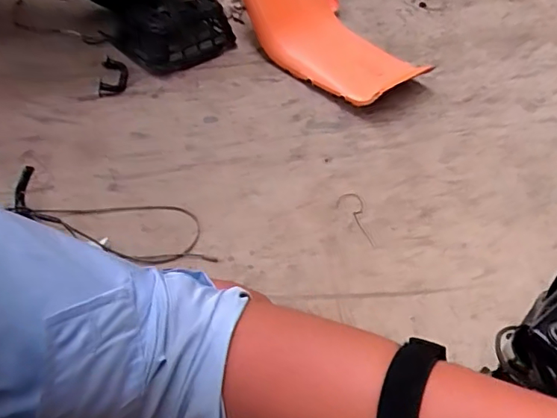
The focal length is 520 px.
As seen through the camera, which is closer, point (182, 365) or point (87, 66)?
point (182, 365)

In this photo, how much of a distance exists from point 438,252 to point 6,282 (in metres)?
1.043

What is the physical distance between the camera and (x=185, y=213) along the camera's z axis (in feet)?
3.917

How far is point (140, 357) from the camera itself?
288mm

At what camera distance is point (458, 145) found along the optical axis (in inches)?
57.11

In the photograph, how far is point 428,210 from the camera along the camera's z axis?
1277 millimetres

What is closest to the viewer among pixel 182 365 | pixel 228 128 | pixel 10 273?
pixel 10 273

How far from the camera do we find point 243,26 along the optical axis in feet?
5.687

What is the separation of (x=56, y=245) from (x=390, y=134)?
125.1 centimetres

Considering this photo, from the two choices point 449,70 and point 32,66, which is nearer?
point 32,66

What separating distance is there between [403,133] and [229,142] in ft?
1.580

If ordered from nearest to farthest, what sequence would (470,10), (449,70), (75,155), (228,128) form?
(75,155) → (228,128) → (449,70) → (470,10)

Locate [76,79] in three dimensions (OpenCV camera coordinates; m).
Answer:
(-0.576, -0.370, 1.497)

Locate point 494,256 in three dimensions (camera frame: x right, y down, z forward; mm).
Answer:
(498, 109, 1208)

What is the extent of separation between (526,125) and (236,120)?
2.842ft

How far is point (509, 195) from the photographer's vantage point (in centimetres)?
133.9

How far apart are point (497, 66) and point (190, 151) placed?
109.8 cm

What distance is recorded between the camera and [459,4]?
6.577ft

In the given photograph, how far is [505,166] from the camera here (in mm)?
1420

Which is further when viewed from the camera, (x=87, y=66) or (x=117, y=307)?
(x=87, y=66)

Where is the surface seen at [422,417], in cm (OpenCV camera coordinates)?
(7.5, 10.8, 27.1)

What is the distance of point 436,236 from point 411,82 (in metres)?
0.568

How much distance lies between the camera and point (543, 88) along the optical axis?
168.8 centimetres
